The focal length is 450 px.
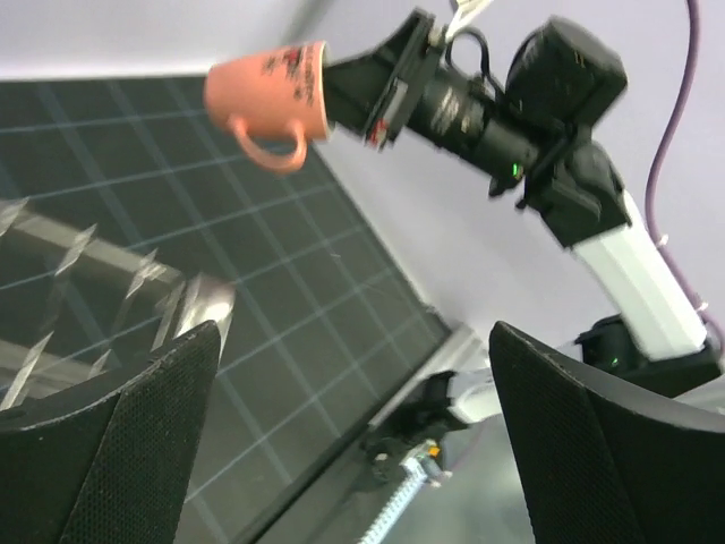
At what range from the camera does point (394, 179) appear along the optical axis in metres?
0.964

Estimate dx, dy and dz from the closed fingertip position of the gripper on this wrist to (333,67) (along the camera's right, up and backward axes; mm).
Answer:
(-19, 176, -187)

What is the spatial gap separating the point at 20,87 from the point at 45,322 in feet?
1.198

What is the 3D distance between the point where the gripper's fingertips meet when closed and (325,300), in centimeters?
64.6

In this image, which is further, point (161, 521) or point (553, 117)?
point (553, 117)

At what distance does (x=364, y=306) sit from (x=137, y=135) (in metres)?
0.482

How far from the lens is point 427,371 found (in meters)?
0.853

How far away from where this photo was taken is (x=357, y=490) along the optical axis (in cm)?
65.4

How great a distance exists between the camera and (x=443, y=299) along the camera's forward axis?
1009mm

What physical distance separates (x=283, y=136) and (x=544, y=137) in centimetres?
20.1

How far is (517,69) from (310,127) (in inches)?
6.09

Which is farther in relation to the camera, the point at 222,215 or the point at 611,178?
the point at 222,215

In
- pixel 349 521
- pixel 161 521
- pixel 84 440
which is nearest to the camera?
pixel 84 440

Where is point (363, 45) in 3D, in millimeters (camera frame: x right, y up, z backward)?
(-1, 463, -894)

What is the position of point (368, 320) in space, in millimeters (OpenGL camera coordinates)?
(10, -84, -829)

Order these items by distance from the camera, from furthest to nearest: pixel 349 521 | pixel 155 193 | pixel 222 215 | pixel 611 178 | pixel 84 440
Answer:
1. pixel 222 215
2. pixel 155 193
3. pixel 349 521
4. pixel 611 178
5. pixel 84 440

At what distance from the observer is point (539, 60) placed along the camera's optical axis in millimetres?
301

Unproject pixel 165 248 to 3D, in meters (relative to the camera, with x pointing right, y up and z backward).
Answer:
(-0.292, 0.038, -0.655)

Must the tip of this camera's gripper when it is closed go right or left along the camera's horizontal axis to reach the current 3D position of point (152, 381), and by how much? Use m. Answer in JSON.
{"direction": "left", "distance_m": 0.044}

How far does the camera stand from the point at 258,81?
0.307 m

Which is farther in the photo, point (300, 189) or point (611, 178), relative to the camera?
point (300, 189)

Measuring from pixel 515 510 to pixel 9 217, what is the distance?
888mm

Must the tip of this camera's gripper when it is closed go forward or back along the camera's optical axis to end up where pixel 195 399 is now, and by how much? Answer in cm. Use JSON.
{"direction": "back", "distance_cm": 2.3}

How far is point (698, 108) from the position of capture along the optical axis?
624 mm

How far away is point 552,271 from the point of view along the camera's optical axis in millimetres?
835

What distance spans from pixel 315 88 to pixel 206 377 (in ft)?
0.764

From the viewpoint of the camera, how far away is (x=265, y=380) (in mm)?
654
